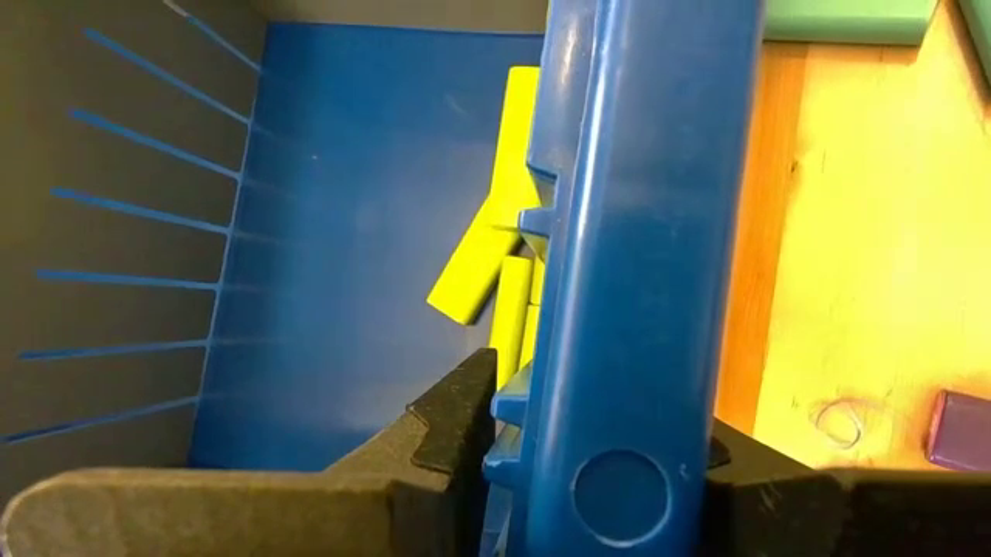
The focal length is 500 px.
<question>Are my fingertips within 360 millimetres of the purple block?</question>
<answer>yes</answer>
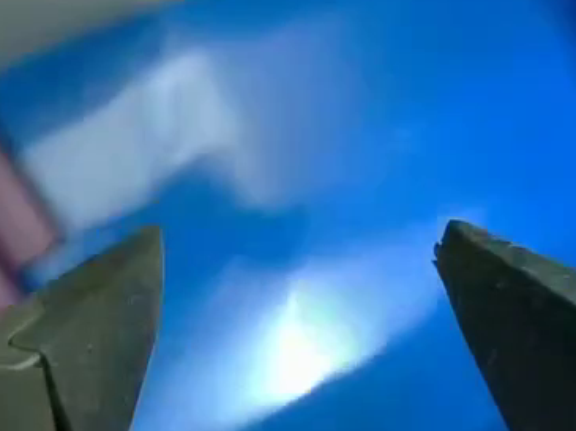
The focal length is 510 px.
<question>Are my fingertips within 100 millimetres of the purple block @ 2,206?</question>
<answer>no</answer>
